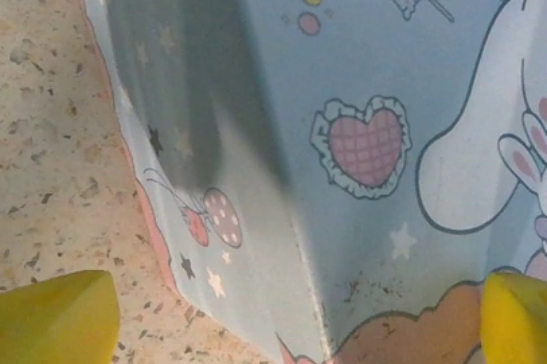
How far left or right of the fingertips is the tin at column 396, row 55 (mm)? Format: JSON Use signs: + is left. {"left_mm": -15}
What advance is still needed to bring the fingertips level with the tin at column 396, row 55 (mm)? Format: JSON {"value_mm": 8}
